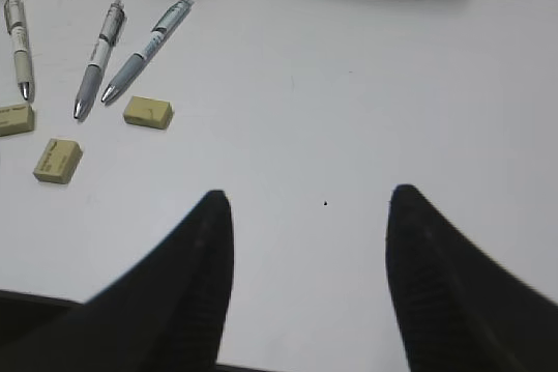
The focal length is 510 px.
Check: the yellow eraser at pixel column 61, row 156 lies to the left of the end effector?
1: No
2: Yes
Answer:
2
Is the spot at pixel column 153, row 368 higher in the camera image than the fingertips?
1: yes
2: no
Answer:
2
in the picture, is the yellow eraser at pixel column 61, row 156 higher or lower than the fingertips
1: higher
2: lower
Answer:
1
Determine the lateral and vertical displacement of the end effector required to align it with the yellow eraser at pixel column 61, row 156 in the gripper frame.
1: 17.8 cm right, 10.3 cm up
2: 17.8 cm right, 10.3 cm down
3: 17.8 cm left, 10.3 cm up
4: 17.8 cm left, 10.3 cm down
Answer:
4
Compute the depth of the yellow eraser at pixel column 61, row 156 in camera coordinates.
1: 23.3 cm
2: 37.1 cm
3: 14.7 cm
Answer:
2
